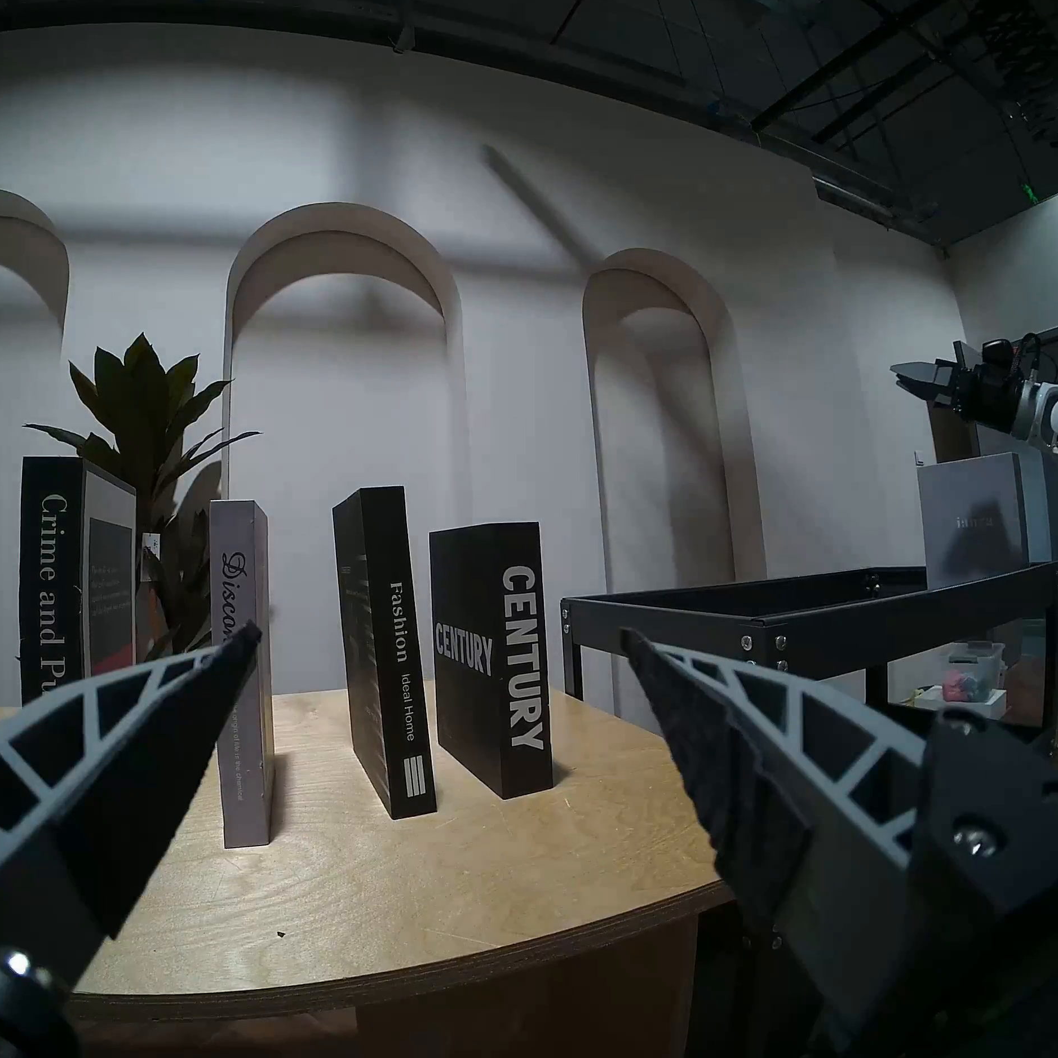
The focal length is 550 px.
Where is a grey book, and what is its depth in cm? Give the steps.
Position in the image: (235, 520)
Opposite edges: (237, 500), (247, 846)
Size in pixels = √((247 − 237)² + (846 − 500)²) = 346 px
Physical size ≈ 23.8 cm
Distance from the camera = focal length × physical size / size in pixels = 550 × 23.8 / 346 = 37.8 cm
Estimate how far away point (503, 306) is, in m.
1.98
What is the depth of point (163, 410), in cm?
134.9
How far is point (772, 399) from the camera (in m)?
2.31
